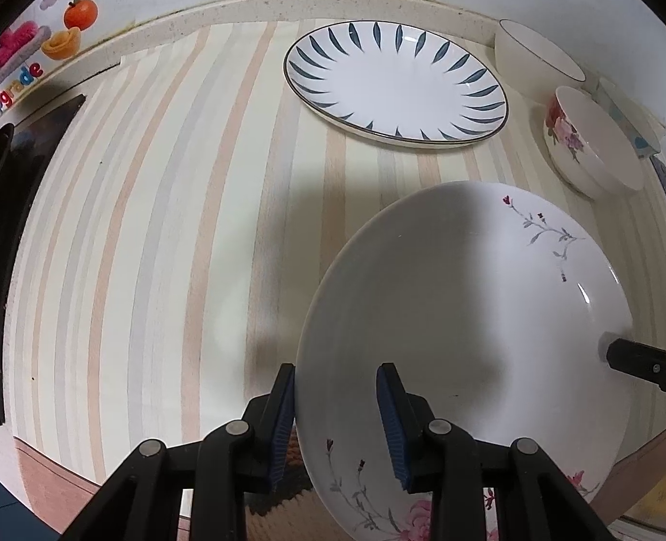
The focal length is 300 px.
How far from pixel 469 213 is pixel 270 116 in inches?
6.17

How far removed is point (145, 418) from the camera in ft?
0.445

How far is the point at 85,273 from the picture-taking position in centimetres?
16.0

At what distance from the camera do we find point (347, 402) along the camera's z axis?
0.392 feet

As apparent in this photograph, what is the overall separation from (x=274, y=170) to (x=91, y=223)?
5.98 inches

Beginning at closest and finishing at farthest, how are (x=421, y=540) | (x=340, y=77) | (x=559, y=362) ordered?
(x=421, y=540)
(x=559, y=362)
(x=340, y=77)

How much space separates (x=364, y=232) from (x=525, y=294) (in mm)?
108

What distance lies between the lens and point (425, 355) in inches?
5.75

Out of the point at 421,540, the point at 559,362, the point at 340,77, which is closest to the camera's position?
the point at 421,540

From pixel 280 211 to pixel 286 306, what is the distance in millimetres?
57

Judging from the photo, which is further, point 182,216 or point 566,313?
point 182,216

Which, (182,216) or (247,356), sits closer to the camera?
(247,356)

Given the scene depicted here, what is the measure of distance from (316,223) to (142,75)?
29.0cm

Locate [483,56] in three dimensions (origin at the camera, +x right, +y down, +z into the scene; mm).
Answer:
(173, -255, 245)

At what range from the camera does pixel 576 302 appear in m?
0.135

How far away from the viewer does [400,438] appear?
2.76 inches

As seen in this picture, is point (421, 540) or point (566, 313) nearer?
point (421, 540)

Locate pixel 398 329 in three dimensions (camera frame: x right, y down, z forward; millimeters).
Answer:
(33, 29, 143)

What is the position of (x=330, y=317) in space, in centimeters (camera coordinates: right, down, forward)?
(-0.1, 1.9, 11.8)

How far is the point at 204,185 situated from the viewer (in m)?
0.179

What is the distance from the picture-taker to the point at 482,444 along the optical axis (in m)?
0.064

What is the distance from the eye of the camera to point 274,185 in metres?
0.179

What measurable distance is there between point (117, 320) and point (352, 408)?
15.4 centimetres
